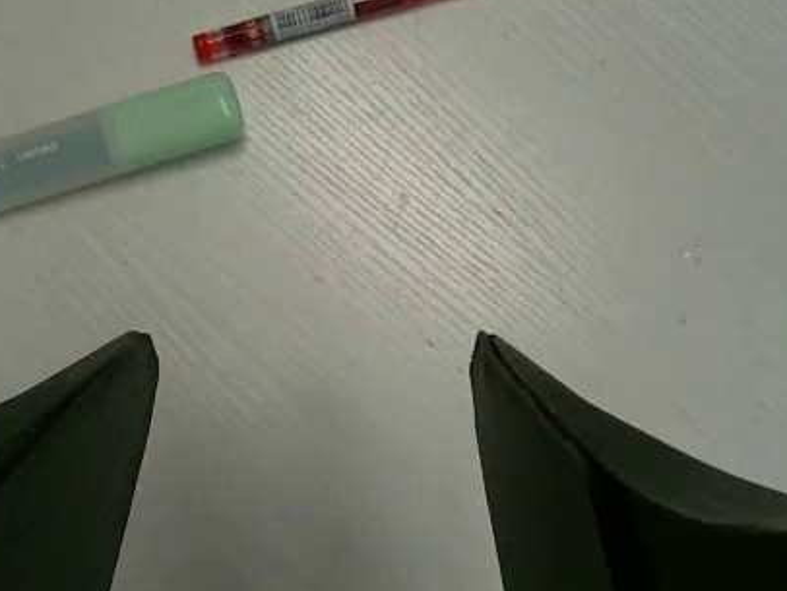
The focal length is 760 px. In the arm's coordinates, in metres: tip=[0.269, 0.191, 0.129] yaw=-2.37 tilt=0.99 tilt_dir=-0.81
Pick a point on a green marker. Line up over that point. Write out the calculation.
Green marker: at (192, 117)
Going straight down, the gripper lands at: (317, 351)
Gap right in the picture ≈ -0.043 m
Gap up in the picture ≈ 0.077 m
Picture right, in the arm's axes = (cos(yaw), sin(yaw)) = (cos(-2.37), sin(-2.37)) = (-0.717, -0.697)
Picture up, in the arm's axes = (-sin(yaw), cos(yaw)) = (0.697, -0.717)
Move = gap right × picture right + gap up × picture up = -0.043 × (-0.717, -0.697) + 0.077 × (0.697, -0.717) = (0.084, -0.025) m
New position = tip + move = (0.269, 0.191) + (0.084, -0.025) = (0.353, 0.166) m
Distance to move = √(0.084² + (-0.025)²) = 0.088 m
Lined up before the move (within 0.02 m)? 0.088 ≥ 0.02, so no
